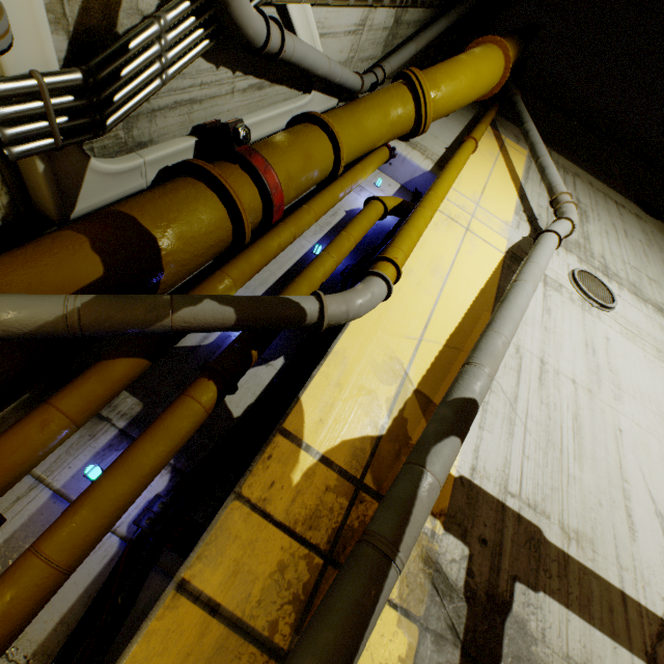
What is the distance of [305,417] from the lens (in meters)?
2.36

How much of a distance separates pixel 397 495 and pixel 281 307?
1373mm

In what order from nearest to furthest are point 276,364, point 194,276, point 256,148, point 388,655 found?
point 388,655 < point 276,364 < point 194,276 < point 256,148

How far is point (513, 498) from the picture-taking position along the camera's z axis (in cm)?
261

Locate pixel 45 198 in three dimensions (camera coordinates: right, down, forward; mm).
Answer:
(-2015, -936, 2332)

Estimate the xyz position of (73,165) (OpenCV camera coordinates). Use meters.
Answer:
(-1.81, -1.17, 2.32)

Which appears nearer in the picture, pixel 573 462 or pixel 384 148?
pixel 573 462

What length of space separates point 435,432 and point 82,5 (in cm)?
330

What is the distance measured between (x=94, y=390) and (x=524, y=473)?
10.7 feet

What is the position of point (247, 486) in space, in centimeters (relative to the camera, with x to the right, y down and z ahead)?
(-51, 92, 199)

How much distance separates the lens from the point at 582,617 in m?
2.28

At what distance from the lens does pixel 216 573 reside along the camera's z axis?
1.72 metres

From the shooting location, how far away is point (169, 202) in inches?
105

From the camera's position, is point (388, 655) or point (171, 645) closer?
point (171, 645)

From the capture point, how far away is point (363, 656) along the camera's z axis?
175cm

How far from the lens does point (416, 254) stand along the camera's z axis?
4.01 m

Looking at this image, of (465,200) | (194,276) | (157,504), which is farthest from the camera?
(465,200)

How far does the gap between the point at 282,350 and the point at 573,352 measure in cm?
353

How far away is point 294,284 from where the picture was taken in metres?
3.09

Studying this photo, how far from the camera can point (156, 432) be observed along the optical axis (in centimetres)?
201

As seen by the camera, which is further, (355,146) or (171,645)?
(355,146)

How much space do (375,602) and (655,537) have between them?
9.96 ft

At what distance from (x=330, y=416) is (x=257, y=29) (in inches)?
123
